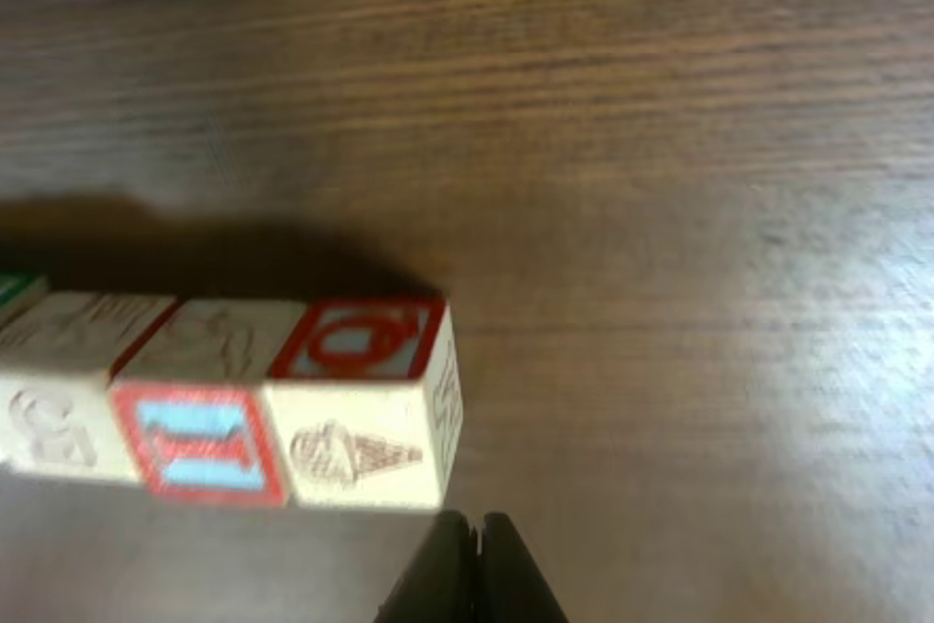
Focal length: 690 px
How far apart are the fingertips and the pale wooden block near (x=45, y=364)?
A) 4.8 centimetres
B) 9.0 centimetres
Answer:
B) 9.0 centimetres
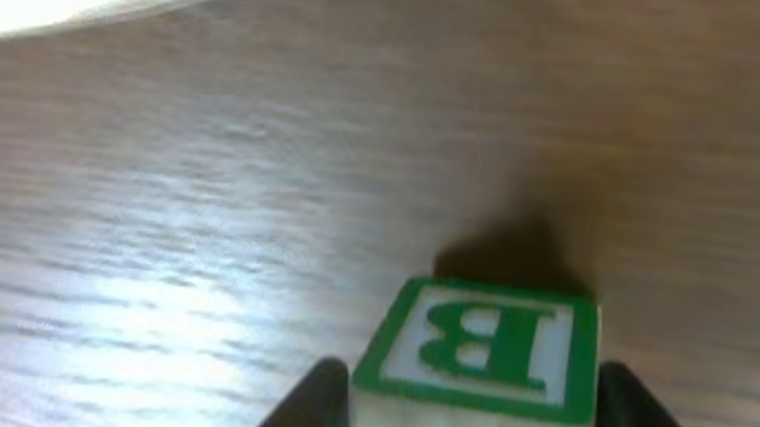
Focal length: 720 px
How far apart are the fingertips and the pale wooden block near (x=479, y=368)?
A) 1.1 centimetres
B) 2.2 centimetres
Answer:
A) 1.1 centimetres
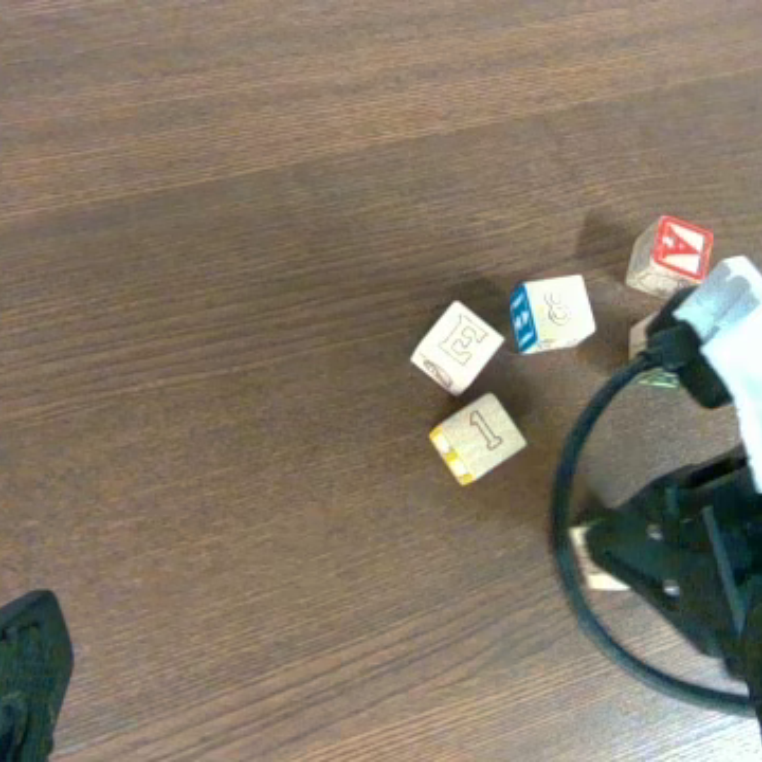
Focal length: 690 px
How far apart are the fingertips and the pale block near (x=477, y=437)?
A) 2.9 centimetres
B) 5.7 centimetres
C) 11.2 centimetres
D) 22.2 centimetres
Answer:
D) 22.2 centimetres
